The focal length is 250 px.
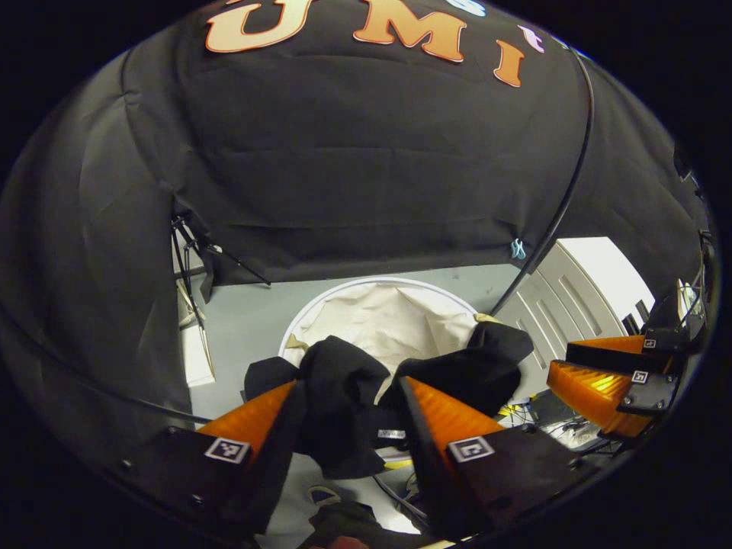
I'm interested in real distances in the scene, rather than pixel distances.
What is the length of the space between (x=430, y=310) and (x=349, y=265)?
0.60 m

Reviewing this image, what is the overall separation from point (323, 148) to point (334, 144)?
3.4 cm

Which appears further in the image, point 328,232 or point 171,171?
point 328,232

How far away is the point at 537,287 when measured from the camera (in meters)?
0.64

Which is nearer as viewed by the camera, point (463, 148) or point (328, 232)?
point (463, 148)

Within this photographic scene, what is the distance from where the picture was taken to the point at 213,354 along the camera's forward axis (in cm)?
74.5

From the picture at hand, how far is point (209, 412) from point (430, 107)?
1327 millimetres

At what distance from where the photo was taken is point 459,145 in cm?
66.7

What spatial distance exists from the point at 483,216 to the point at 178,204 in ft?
3.86

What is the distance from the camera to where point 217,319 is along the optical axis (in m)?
0.86

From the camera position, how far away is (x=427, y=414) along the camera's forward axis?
0.320ft

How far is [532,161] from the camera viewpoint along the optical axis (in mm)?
730

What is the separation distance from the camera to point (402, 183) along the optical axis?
77.3 centimetres

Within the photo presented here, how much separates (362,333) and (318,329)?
0.484 ft

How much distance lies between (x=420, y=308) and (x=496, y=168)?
0.70 metres

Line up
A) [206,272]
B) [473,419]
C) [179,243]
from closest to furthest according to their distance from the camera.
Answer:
[473,419], [179,243], [206,272]

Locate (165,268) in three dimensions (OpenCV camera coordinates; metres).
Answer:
(-0.663, -0.024, 0.607)

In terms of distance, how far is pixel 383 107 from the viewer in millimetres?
541

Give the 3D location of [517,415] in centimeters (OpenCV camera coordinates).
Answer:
(66.4, 67.8, 72.0)

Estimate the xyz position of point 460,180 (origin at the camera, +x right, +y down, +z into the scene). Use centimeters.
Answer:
(35.1, -39.1, 79.0)

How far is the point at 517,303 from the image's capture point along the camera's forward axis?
73.5 centimetres

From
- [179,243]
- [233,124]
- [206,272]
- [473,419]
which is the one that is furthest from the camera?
[206,272]

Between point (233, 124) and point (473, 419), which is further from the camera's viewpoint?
point (233, 124)
